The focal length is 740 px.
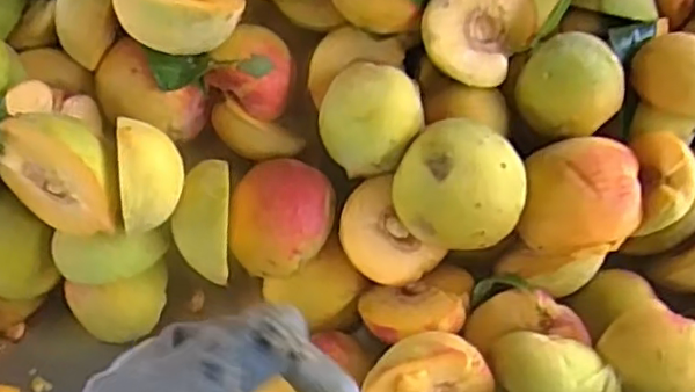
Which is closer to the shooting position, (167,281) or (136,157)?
(136,157)

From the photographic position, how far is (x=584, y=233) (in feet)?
1.263

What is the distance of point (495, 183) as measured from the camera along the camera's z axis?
37.8 centimetres

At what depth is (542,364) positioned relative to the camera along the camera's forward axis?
359mm

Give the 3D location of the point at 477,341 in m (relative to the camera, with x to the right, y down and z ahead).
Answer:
(0.069, 0.077, 0.392)

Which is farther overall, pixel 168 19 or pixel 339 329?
pixel 339 329

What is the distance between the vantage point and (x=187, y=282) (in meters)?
0.442

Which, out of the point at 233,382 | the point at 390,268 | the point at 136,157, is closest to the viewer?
the point at 233,382

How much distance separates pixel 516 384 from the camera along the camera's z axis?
1.201 feet

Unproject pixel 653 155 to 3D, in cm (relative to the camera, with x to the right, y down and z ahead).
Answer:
(16.6, -2.2, 39.8)

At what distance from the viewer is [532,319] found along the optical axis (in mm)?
380

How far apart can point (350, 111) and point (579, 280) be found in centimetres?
15.3

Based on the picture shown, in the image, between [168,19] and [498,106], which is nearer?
[168,19]

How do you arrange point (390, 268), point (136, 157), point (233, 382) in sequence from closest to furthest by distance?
point (233, 382)
point (136, 157)
point (390, 268)

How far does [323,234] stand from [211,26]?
5.01 inches

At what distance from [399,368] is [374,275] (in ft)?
0.212

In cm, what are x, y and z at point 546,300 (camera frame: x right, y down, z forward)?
(10.3, 5.4, 38.3)

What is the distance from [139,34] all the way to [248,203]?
0.349ft

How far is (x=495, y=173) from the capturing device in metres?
0.378

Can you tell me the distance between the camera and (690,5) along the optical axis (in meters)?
0.453

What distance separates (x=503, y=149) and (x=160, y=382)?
22.4cm

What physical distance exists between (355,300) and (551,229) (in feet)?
0.377

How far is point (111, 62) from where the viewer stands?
42.1cm
